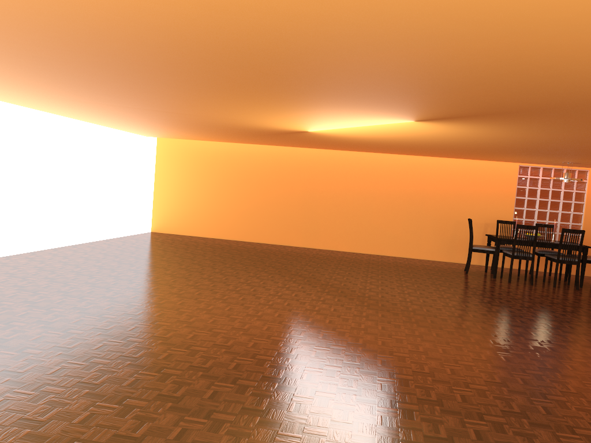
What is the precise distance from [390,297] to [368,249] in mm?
3635

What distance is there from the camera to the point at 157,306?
416cm

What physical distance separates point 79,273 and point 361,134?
11.0ft

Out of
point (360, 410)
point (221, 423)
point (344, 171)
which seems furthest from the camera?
point (344, 171)

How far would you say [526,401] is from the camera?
279 cm

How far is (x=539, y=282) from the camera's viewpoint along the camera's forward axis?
23.7 feet

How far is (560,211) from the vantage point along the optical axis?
836 centimetres

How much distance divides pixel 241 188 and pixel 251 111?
4.56m

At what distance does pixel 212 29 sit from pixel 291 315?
256 cm

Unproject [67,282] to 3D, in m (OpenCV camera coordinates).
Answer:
(-2.11, 0.57, 4.73)

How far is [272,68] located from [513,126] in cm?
242

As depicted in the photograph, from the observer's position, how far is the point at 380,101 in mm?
3672

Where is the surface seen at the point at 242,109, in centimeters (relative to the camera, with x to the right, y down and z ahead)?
(-49, -102, 466)

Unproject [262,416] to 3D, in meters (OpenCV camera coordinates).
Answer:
(-0.15, 0.89, 2.34)

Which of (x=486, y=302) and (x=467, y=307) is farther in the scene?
(x=486, y=302)

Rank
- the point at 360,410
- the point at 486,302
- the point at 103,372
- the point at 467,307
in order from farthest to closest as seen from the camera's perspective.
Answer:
the point at 486,302
the point at 467,307
the point at 103,372
the point at 360,410

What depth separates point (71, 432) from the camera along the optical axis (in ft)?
6.76

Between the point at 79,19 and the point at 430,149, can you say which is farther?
the point at 430,149

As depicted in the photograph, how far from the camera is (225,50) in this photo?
2.59 meters

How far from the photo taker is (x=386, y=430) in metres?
2.31

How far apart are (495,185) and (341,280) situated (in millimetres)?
3881

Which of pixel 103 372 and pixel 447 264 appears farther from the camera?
pixel 447 264

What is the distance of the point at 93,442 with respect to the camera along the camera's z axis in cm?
199
